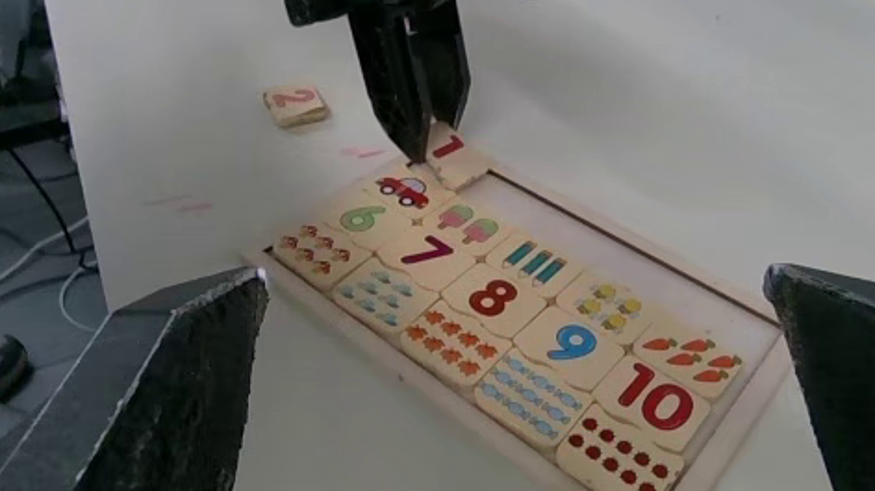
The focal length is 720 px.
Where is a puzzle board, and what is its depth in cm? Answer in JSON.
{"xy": [616, 369], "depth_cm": 26.1}
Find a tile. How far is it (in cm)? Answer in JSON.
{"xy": [607, 453], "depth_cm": 23.5}
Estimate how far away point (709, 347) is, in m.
0.270
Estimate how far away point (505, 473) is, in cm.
23.0
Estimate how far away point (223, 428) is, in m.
0.083
